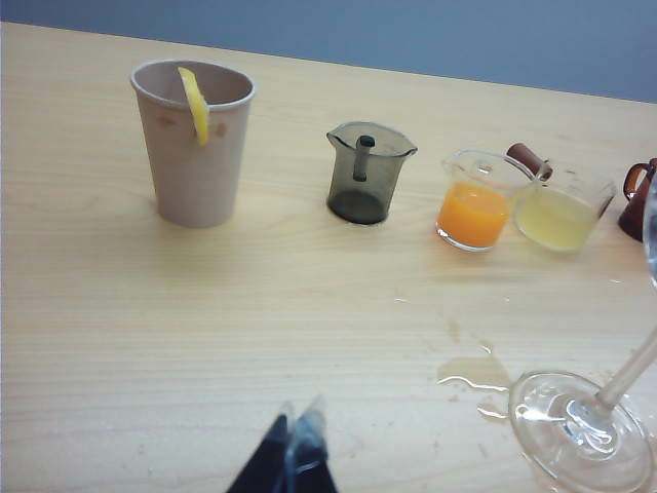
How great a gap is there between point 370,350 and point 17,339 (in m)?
0.18

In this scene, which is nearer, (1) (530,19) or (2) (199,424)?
(2) (199,424)

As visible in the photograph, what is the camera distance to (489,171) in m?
0.35

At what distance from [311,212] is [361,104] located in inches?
10.13

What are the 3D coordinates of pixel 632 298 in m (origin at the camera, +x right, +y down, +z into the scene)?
(0.222, 0.038, 0.351)

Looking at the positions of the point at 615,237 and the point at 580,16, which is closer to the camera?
the point at 615,237

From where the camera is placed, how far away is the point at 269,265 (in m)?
0.31

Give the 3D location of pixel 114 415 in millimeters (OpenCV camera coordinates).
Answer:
(-100, 75, 211)

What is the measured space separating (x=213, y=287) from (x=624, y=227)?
372 mm

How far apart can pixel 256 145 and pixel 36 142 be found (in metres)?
0.18

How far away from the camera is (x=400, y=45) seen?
0.68m

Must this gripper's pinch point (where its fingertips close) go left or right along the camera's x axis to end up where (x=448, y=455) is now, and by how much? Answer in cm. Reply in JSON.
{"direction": "right", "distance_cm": 6.2}

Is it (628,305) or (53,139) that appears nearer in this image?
(628,305)

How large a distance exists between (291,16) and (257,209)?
0.40 metres

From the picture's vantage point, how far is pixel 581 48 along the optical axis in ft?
2.42

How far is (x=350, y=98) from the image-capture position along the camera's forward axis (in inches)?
22.88

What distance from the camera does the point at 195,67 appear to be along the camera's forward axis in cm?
31.5

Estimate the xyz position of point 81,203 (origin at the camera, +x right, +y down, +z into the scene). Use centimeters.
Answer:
(-17.7, -3.0, 32.4)

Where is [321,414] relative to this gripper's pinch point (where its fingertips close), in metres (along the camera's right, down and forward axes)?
(0.002, 0.044, 0.135)

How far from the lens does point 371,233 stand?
0.36 m

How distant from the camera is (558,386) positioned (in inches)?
10.53

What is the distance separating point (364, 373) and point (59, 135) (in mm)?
326

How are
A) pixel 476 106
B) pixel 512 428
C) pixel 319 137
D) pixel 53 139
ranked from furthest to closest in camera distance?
pixel 476 106, pixel 319 137, pixel 53 139, pixel 512 428

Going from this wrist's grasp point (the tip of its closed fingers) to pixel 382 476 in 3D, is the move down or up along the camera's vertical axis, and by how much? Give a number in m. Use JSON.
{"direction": "down", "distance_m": 0.065}

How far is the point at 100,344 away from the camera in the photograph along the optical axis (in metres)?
0.24

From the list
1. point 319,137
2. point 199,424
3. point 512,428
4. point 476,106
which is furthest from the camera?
point 476,106

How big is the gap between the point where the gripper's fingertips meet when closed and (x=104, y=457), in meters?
0.14
